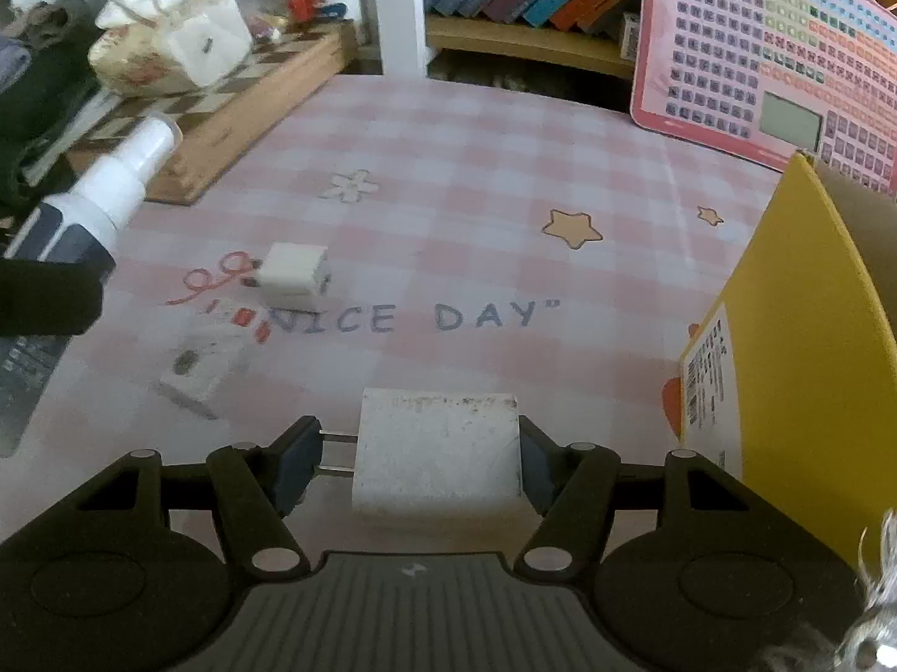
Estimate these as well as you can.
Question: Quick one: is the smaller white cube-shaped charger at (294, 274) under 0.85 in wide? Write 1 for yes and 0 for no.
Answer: 0

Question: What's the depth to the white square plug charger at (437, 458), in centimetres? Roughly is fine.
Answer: About 12 cm

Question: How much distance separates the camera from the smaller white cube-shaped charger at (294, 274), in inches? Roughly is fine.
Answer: About 8 in

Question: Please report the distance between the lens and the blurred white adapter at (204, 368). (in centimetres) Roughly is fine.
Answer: About 19 cm

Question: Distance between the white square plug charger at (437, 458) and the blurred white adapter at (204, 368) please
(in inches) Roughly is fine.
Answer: About 5 in

